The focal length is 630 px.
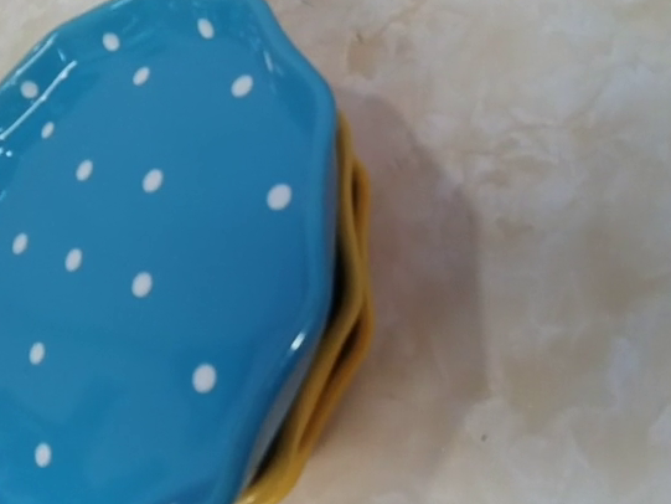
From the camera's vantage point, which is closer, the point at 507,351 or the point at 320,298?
the point at 320,298

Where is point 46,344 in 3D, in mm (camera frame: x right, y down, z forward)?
(-91, 29, 186)

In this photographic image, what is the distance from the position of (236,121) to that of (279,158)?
0.02 m

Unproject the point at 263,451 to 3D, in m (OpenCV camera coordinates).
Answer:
(-0.017, 0.047, 0.144)

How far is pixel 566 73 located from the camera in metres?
0.21

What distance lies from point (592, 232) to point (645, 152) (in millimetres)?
34

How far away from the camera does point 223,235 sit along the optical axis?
16.7 centimetres

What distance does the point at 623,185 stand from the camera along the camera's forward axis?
7.69 inches

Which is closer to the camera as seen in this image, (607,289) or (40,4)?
(607,289)

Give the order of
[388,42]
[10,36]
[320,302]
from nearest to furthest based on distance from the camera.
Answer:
1. [320,302]
2. [388,42]
3. [10,36]

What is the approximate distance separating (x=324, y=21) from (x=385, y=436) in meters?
0.16

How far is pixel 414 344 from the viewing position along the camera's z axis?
0.20 meters

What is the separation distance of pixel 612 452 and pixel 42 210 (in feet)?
0.66

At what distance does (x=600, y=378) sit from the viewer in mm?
181

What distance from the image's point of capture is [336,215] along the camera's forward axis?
15.2 cm

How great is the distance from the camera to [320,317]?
0.465 feet

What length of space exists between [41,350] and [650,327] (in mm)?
188

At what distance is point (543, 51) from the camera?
0.22m

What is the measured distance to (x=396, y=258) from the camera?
0.691 ft

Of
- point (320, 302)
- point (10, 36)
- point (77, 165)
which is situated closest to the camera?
point (320, 302)

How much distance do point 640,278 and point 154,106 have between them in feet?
0.54

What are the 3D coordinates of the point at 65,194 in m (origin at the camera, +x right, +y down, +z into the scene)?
(-0.093, -0.020, 0.207)

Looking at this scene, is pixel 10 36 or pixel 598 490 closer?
pixel 598 490
